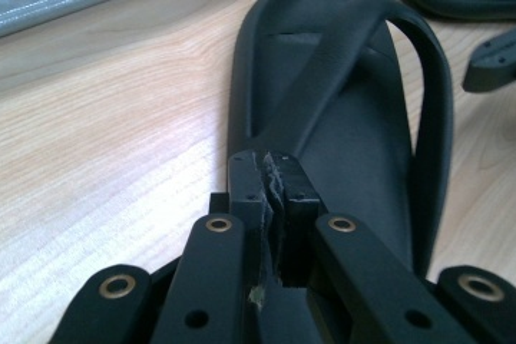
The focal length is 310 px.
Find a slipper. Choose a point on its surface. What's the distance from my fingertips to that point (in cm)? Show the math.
Where the fingertips would meet: at (255, 192), depth ≈ 11.4 cm
Slipper: at (318, 109), depth ≈ 14.3 cm
Forward = object depth − fingertip depth = 14.3 − 11.4 = 2.9 cm
Right of the fingertips ≈ 3.2 cm
Down from the fingertips ≈ -3.6 cm
Distance = √(forward² + right² + down²) = √(2.9² + 3.2² + (-3.6)²) = 5.6 cm
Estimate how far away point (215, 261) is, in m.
0.06
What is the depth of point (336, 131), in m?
0.18
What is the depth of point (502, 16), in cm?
29.6
